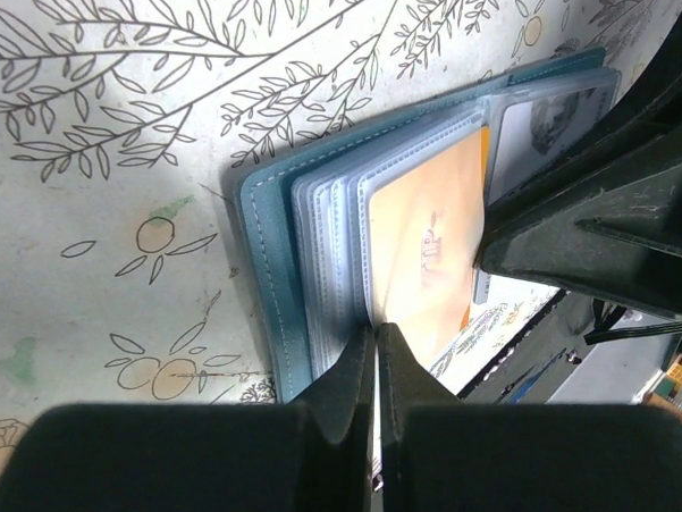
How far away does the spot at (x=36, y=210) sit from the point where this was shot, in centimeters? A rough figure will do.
about 9 centimeters

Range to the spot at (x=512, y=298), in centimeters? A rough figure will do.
about 24 centimeters

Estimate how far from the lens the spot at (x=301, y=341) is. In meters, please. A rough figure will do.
about 0.14 meters

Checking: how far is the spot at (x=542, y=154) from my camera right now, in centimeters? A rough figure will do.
about 18 centimeters

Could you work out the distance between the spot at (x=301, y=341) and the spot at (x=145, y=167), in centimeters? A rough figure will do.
about 7 centimeters

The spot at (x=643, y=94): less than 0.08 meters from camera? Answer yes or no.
no

